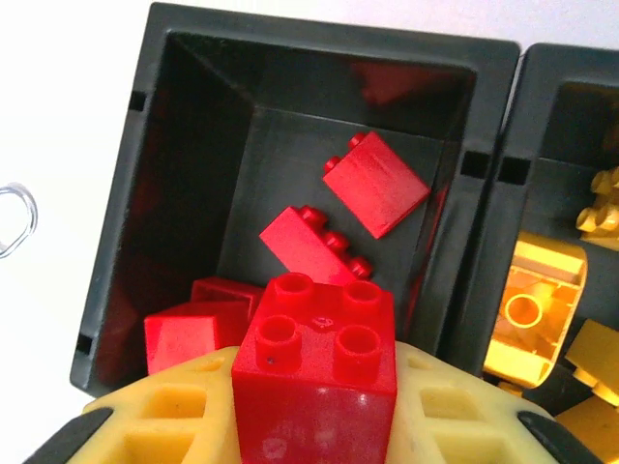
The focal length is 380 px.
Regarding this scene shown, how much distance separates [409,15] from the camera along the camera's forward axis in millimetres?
183

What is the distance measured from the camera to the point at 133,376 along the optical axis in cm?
16.1

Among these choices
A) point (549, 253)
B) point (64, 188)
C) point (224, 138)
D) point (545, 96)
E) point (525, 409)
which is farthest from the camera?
point (64, 188)

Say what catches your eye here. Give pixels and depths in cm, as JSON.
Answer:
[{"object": "black bin", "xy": [194, 145], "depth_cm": 16.0}, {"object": "red brick", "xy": [319, 359], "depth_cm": 7.0}]

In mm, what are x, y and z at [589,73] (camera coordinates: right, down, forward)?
(72, -41, 97)

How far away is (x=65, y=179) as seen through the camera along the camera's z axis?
0.235 metres

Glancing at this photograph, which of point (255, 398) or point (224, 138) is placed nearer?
point (255, 398)

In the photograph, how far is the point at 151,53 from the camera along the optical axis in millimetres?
130

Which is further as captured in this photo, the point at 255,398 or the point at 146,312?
the point at 146,312

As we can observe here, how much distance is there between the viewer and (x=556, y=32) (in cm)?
16.8

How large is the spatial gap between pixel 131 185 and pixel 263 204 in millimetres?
77

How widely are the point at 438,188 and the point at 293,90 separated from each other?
2.93 inches

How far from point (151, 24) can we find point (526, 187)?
0.130 metres

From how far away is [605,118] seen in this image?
11.4 centimetres

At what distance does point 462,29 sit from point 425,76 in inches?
3.31

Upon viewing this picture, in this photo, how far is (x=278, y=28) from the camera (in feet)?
0.391

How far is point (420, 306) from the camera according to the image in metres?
0.108

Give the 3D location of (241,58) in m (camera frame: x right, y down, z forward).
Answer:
(-0.025, -0.064, 0.140)
